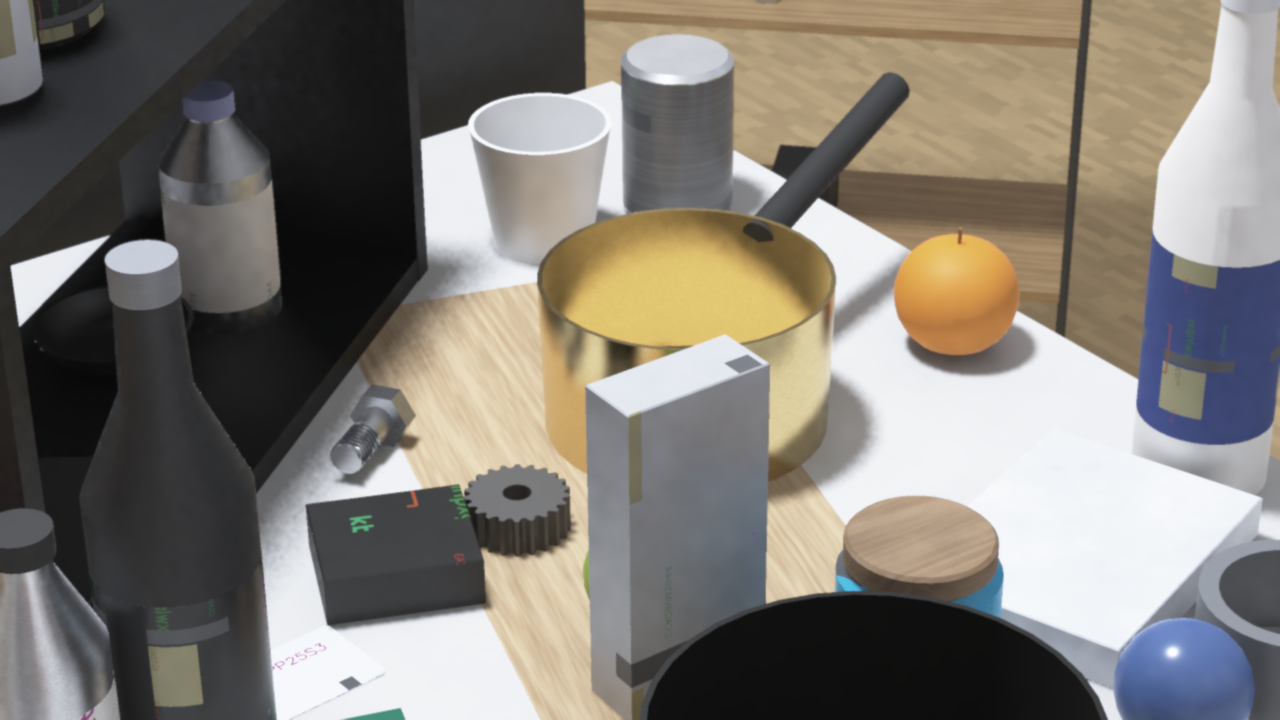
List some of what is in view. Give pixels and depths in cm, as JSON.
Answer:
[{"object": "bottle", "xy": [173, 520], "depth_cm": 116.5}, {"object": "box", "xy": [395, 554], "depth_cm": 143.2}]

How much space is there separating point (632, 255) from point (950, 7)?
1.068 metres

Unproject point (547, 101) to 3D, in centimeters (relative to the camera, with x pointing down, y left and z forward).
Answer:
(-16.9, 6.0, 179.2)

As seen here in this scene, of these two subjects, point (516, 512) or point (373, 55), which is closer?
point (516, 512)

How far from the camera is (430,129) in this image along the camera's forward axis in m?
1.999

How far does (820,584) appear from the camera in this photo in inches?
57.29

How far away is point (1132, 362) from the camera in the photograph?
313.3 centimetres

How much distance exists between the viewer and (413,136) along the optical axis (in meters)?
1.704

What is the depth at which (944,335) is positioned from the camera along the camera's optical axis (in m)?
1.632

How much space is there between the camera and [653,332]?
166.2 centimetres

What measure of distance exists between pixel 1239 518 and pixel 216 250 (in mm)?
614

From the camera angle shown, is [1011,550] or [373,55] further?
[373,55]

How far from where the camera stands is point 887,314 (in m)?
1.709

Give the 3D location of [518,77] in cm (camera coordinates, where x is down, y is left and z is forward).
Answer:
(-20.9, 9.0, 202.8)

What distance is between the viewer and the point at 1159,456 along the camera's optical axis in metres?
1.516

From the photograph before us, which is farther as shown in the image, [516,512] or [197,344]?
[197,344]

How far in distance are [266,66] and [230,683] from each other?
0.591 metres

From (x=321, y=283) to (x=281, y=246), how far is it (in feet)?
0.193
